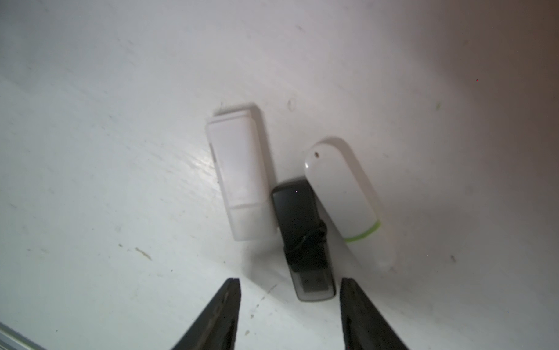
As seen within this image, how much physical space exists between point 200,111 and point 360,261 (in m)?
0.09

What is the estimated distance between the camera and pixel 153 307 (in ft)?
0.39

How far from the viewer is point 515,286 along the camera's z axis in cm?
8.8

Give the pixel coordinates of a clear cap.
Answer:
[303, 238]

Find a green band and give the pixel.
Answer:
[363, 234]

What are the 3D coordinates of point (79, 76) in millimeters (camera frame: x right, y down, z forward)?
(-82, -38, 86)

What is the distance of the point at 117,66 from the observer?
83mm

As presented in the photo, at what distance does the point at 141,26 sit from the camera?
0.08 metres

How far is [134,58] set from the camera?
0.267 ft

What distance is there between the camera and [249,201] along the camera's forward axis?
0.285ft

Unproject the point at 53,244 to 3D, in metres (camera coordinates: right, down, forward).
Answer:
(-0.123, 0.035, 0.114)

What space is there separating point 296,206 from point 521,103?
0.09 metres

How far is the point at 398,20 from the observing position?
68 millimetres

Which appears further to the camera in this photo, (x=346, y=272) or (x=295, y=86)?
(x=346, y=272)

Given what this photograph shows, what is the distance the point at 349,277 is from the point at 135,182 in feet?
0.36

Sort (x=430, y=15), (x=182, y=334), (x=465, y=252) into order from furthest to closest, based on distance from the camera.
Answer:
(x=182, y=334)
(x=465, y=252)
(x=430, y=15)

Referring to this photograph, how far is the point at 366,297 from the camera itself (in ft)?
0.27

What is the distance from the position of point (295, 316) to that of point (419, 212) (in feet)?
0.26

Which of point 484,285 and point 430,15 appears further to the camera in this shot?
point 484,285
